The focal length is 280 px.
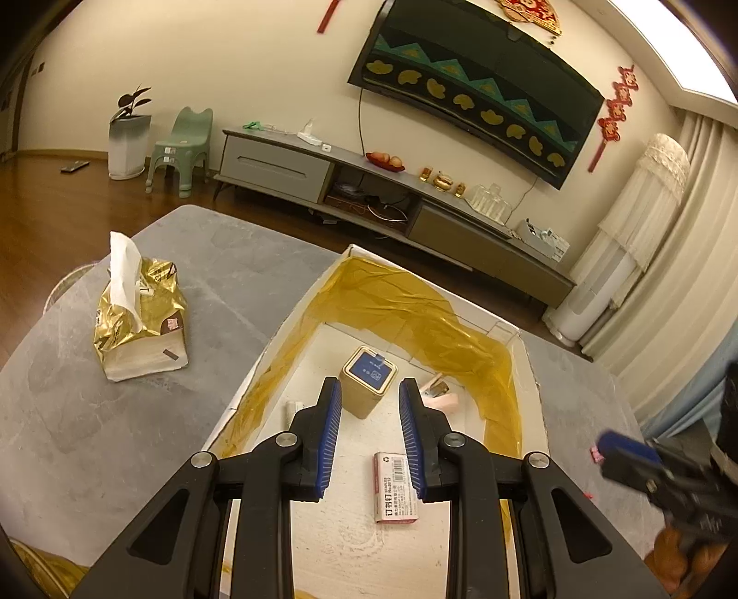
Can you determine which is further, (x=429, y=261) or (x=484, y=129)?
(x=429, y=261)

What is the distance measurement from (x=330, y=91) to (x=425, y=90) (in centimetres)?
53.9

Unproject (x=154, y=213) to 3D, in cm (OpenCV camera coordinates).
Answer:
(-117.9, -54.5, 115.8)

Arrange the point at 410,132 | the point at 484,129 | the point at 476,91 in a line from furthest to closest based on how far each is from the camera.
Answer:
the point at 410,132 → the point at 484,129 → the point at 476,91

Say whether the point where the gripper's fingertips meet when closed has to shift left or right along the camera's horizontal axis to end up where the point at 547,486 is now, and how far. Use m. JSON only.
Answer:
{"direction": "right", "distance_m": 0.047}

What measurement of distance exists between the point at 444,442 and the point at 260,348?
27.1cm

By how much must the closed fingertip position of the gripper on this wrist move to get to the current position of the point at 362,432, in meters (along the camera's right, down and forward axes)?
(-0.006, 0.088, 0.141)

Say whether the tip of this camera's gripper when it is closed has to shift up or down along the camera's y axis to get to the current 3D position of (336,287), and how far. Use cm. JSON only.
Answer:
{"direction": "up", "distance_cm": 6.3}

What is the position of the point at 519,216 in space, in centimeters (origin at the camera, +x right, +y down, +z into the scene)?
(101.8, -64.6, 165.0)

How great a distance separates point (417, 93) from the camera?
1160mm

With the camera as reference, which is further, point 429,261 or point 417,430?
point 429,261

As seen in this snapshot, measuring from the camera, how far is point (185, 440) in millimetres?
195

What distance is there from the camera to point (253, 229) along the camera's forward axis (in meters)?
0.48

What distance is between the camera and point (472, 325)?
311 millimetres

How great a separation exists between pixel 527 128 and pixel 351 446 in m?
1.78

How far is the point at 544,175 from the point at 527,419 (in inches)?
68.96

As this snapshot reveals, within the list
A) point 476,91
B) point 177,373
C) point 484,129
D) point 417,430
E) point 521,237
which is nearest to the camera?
point 417,430

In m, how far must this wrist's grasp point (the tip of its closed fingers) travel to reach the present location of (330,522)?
0.16

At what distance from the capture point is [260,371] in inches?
6.55

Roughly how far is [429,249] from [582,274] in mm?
1132

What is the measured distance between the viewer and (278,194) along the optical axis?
4.479ft

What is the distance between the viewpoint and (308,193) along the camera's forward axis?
53.27 inches

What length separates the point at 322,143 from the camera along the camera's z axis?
1.35 metres

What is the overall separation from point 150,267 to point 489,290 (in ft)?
5.97

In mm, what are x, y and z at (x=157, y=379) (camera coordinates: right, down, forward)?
(-211, 68, 221)

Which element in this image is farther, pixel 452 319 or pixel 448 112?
pixel 448 112

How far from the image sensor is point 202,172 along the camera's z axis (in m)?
1.50
